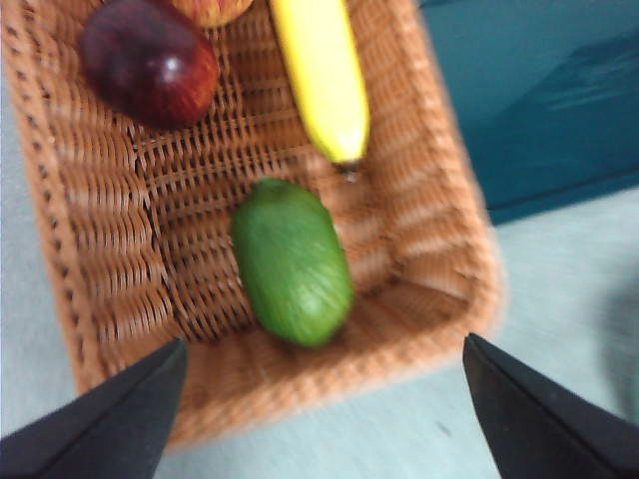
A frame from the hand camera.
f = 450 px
Suppose I flip the picture like a mirror. Where does the dark red fruit @ (151, 62) land relative to the avocado: left or right? Answer: Right.
With y growing downward, would a filter keeping objects whose y is smaller than the y of the dark red fruit @ (151, 62) keep the avocado? Answer: No.
To push the banana toward the dark red fruit @ (151, 62), should I put my hand on the left or right side of the banana, as seen from the camera? Answer: Right.
